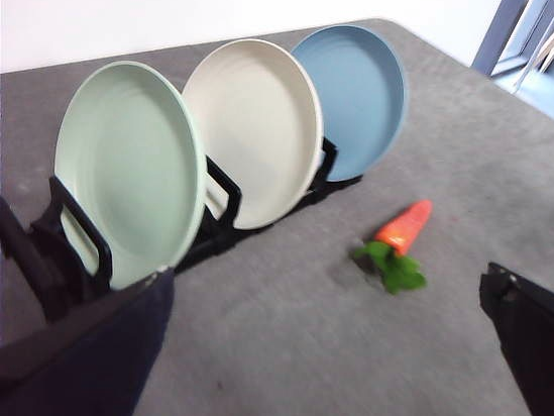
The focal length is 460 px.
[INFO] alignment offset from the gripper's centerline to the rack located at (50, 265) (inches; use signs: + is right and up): (-9.8, -5.4)
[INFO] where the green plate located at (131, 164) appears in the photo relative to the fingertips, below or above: above
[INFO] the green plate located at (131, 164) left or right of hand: left
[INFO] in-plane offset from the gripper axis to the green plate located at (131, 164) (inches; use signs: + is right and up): (-7.3, -2.3)
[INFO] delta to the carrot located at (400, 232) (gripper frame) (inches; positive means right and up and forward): (+3.2, -6.4, +14.2)
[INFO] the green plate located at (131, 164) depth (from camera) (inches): 17.0
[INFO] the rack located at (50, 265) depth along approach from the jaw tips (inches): 9.6
